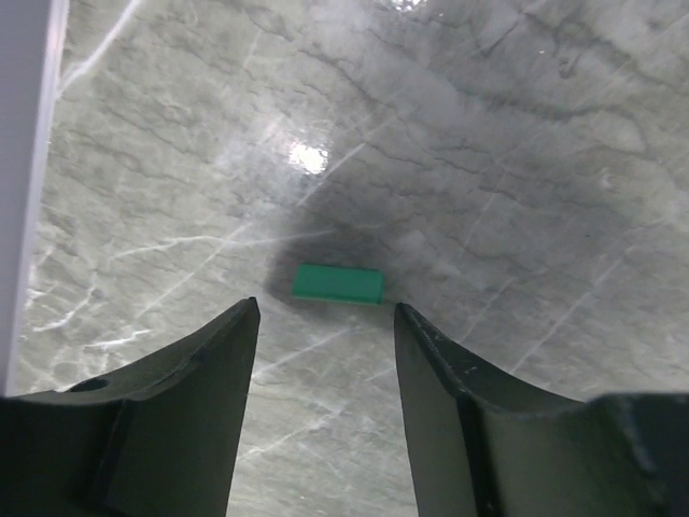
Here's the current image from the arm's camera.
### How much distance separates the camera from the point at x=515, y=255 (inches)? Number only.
5.2

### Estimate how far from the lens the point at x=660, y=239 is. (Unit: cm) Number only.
12.1

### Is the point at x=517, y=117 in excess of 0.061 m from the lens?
Yes.

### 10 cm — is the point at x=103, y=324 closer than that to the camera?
No.

